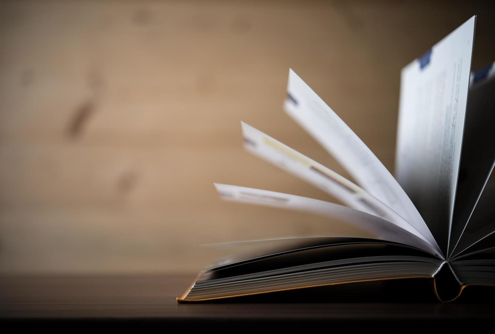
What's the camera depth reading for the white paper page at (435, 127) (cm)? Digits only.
34.0
